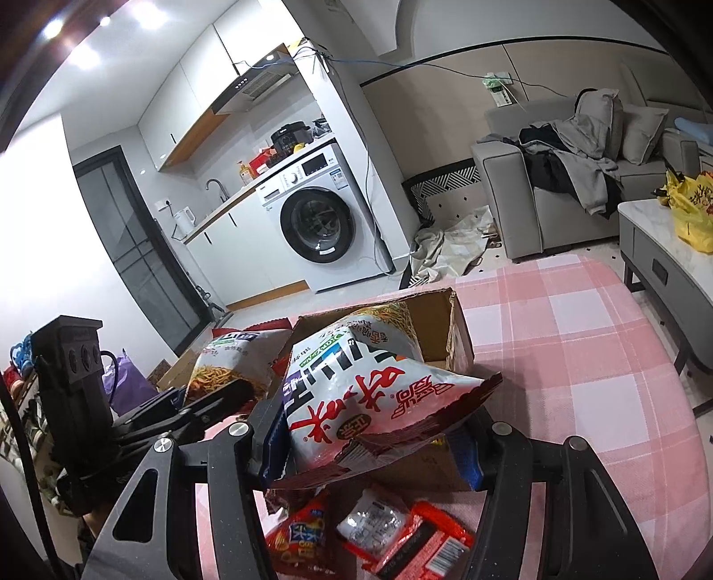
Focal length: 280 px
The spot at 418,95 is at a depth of 1.50 meters.
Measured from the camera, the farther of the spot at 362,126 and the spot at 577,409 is the spot at 362,126.
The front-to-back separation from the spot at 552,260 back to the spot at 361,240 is 1.37 meters.
